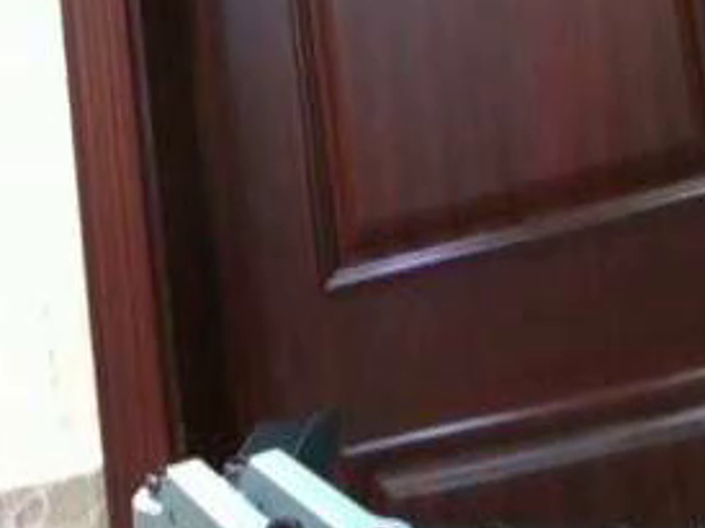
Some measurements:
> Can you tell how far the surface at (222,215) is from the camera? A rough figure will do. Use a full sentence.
By my estimate, the surface at (222,215) is 96 centimetres from the camera.
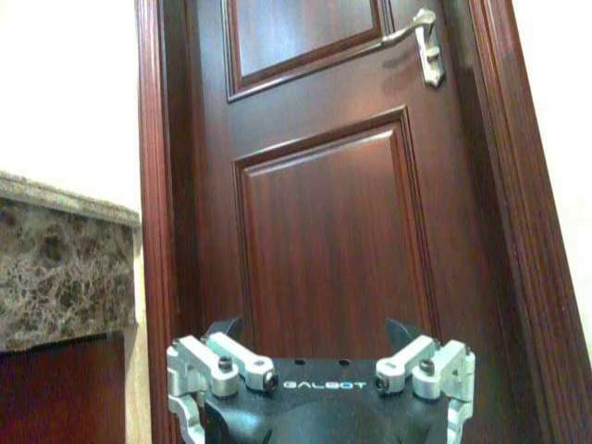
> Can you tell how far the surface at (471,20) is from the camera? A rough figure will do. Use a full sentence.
By my estimate, the surface at (471,20) is 59 centimetres from the camera.
